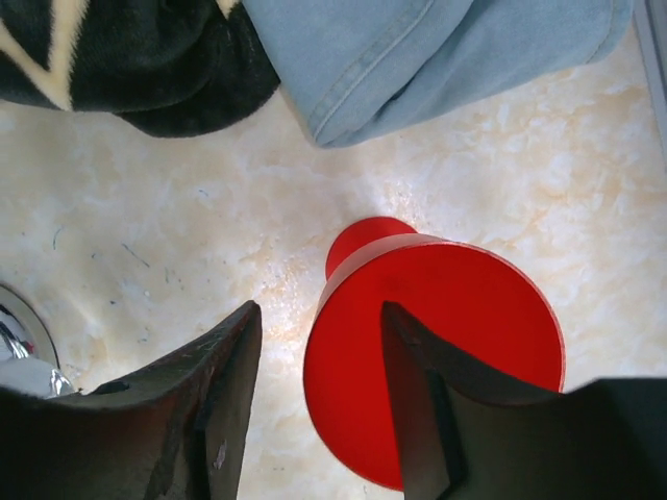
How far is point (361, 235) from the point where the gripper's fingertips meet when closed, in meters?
0.13

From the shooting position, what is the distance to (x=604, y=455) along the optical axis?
0.119 ft

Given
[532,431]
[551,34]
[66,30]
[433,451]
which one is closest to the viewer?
[532,431]

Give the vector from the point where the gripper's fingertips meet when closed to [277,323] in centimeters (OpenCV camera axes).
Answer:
(-3.6, 3.0, 14.5)

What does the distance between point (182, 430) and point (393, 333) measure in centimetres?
6.8

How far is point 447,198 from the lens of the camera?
283 millimetres

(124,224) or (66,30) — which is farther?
(124,224)

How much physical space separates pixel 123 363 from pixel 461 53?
12.01 inches

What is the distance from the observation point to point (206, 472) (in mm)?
80

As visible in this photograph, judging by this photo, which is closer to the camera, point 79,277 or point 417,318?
point 417,318

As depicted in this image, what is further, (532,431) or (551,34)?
(551,34)

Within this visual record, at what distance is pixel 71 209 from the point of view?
0.28m

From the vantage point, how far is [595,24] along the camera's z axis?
0.22 metres

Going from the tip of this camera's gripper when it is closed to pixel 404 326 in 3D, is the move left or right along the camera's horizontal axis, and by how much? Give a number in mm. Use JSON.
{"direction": "right", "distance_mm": 24}

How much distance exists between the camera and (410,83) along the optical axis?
0.24 metres

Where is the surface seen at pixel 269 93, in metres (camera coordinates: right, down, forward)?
(-0.041, -0.102, 0.259)

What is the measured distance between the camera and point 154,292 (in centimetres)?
28.9

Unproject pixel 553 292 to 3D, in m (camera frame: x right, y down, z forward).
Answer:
(0.161, 0.028, 0.296)

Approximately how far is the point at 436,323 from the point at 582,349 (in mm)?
246

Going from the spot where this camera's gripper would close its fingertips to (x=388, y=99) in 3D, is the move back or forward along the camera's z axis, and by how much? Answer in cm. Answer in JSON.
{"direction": "forward", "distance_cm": 9.0}

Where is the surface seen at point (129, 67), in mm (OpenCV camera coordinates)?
(-107, -98, 212)

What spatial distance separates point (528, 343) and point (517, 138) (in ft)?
0.66

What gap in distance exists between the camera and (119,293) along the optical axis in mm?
288

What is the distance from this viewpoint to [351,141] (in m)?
0.26

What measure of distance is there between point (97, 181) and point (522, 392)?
29.1cm

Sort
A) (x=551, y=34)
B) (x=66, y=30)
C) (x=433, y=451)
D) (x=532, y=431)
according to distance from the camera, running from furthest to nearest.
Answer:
1. (x=551, y=34)
2. (x=66, y=30)
3. (x=433, y=451)
4. (x=532, y=431)

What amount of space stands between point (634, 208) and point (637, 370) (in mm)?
123
